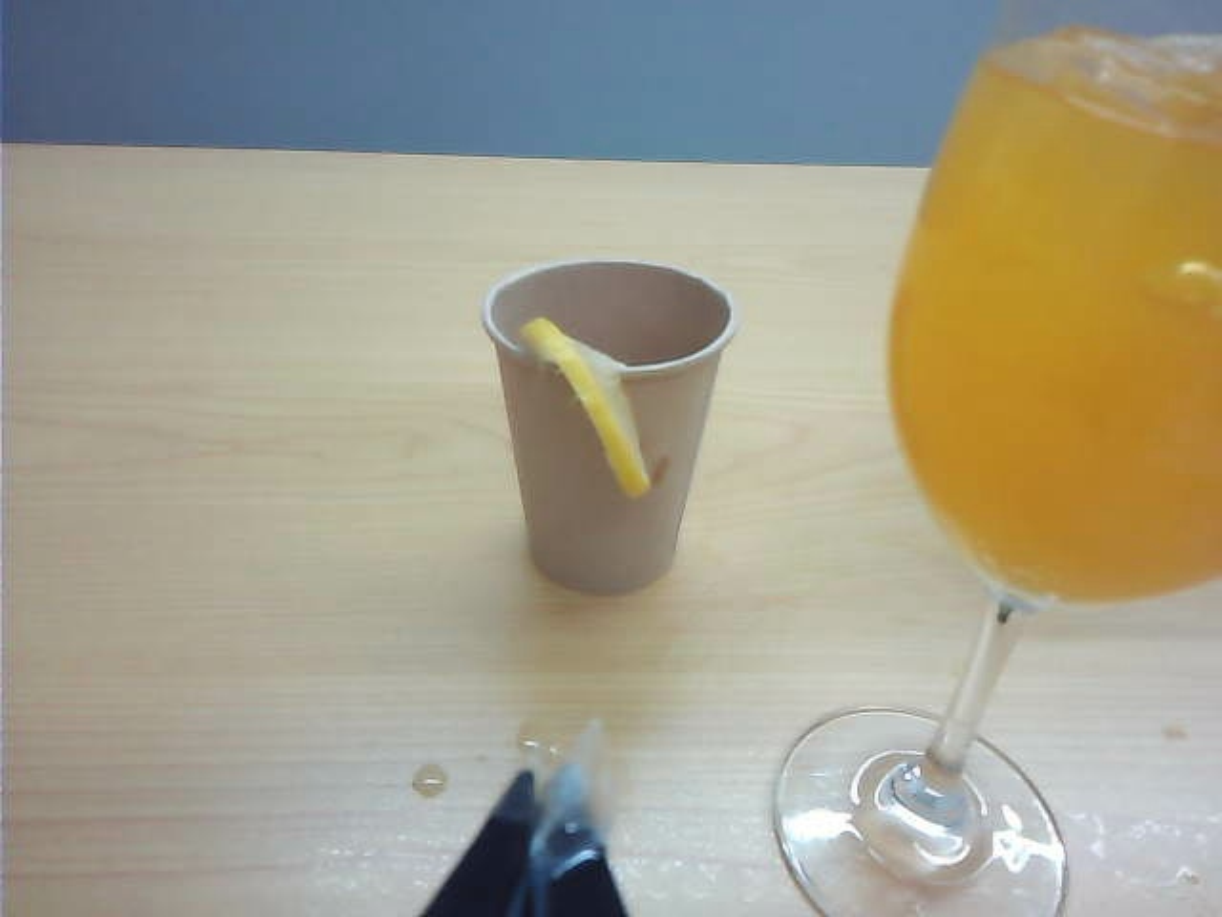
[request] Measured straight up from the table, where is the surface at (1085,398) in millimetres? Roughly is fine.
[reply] 149 mm
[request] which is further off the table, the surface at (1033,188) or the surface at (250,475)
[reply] The surface at (1033,188)
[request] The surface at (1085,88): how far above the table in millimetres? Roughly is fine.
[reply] 184 mm
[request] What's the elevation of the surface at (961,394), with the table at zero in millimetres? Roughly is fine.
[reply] 141 mm
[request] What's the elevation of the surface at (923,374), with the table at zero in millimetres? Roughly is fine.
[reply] 140 mm
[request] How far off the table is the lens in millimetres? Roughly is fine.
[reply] 210 mm
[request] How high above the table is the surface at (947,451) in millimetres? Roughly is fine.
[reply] 131 mm
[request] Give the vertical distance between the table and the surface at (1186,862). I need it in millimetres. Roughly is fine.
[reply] 0 mm
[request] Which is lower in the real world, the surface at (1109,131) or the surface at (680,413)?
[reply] The surface at (680,413)
